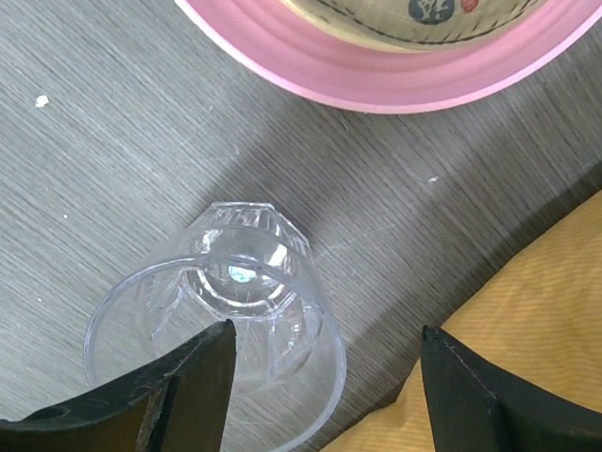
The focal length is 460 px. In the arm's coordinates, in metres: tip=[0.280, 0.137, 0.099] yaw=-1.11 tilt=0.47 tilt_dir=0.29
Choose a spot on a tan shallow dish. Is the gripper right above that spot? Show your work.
Tan shallow dish: at (399, 26)
Where the gripper would land: (315, 247)
Gap right in the picture ≈ 0.031 m
Gap up in the picture ≈ 0.095 m
Picture right, in the arm's axes = (cos(yaw), sin(yaw)) = (cos(-1.11), sin(-1.11)) = (0.445, -0.896)
Picture up, in the arm's axes = (-sin(yaw), cos(yaw)) = (0.896, 0.445)
Move = gap right × picture right + gap up × picture up = 0.031 × (0.445, -0.896) + 0.095 × (0.896, 0.445) = (0.099, 0.014) m
Target = tip + move = (0.280, 0.137) + (0.099, 0.014) = (0.379, 0.151) m
Length of the move = √(0.099² + 0.014²) = 0.100 m
Lined up (within 0.02 m)? 0.100 ≥ 0.02, so no
